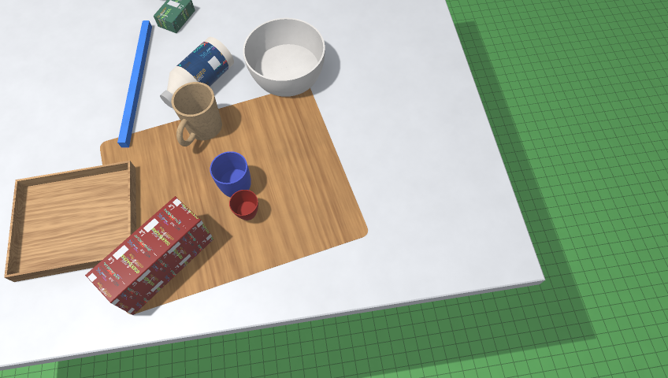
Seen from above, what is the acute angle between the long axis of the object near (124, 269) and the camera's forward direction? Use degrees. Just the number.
43
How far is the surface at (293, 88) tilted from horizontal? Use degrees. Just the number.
79
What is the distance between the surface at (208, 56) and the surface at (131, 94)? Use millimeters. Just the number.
161
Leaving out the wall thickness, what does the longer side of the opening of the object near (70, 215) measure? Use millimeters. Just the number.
182
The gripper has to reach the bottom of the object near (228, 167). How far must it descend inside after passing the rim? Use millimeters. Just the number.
52
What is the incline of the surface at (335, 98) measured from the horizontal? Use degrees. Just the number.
0
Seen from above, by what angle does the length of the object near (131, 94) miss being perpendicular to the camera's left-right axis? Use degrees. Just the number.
0
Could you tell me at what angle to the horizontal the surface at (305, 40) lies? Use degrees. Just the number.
75
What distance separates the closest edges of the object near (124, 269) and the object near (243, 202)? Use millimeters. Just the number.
47
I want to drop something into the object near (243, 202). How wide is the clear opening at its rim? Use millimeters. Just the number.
43
